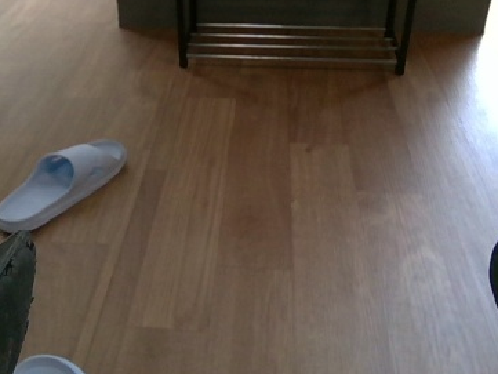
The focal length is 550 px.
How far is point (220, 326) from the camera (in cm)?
69.1
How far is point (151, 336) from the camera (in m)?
0.680
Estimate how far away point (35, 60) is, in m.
1.310
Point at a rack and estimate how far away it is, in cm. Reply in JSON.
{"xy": [255, 43], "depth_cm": 136.3}
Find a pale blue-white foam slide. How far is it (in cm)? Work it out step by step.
Pixel: (66, 175)
Endpoints: (42, 157), (72, 205)
Apparent size = sqrt((72 - 42)^2 + (205 - 157)^2) = 57 px
Physical size: about 9.4 cm
Distance = focal length * physical size / apparent size = 550 * 9.4 / 57 = 90.7 cm
